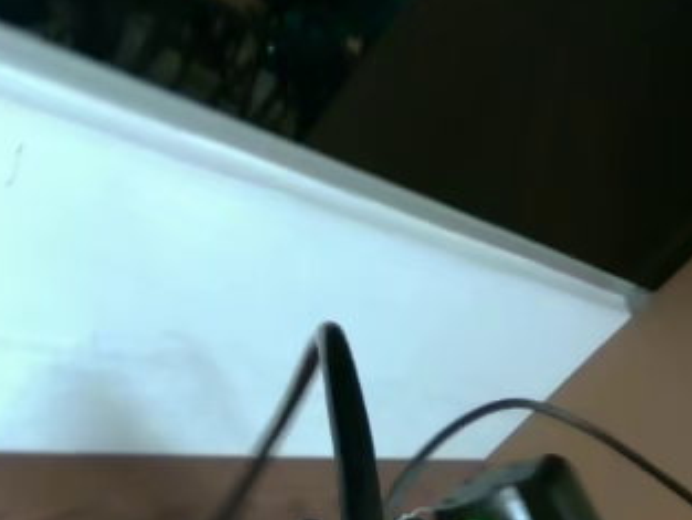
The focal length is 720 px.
Q1. Give me the difference in range between point [248, 107] and point [202, 505], the first being farther.
A1. About 73.4in.

Q2. Which of these is closer to the viewer: point [405, 151] or point [290, 102]?
A2. Point [405, 151].

Q3. If you stretched a string from point [202, 505] straight to point [248, 107], how long would it be?
A3. About 80.5in.

Q4. Can you see whether point [556, 52] or point [615, 485] is farther from the camera?
A4. Point [615, 485].

Q5. What's the distance between point [556, 52] and point [615, 485]?
A5. About 25.4in.

